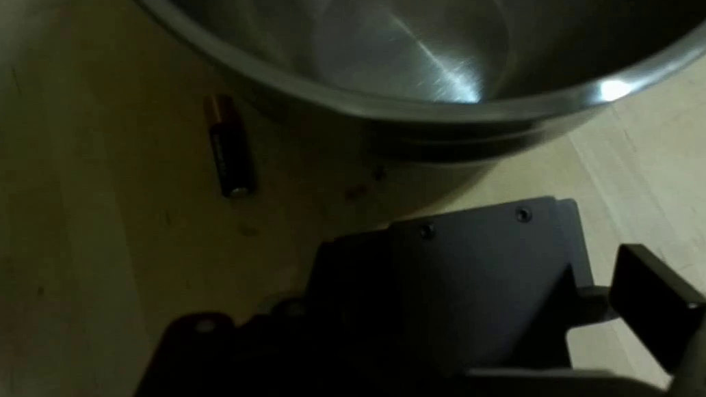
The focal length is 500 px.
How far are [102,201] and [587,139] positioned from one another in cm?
22.9

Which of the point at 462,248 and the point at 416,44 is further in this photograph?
the point at 416,44

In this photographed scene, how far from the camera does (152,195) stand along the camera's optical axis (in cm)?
23.6

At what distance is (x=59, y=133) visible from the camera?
0.248 meters

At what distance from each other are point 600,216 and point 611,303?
0.259ft

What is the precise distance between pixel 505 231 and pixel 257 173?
12.2 centimetres

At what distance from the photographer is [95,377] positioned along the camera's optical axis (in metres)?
0.211

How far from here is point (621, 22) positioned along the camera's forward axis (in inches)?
7.58

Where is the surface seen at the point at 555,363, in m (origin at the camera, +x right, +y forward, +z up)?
(0.066, 0.158, -0.053)

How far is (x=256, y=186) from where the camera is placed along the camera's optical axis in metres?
0.235

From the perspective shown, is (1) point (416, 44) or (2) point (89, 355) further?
(1) point (416, 44)

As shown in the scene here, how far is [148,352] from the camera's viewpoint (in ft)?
0.699

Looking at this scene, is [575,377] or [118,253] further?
[118,253]

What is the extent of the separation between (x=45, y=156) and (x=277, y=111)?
15.5cm

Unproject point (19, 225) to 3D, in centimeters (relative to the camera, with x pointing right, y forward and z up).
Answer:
(-14.9, 23.4, -1.2)

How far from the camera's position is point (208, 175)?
238mm

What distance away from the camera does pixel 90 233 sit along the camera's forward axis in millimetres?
231
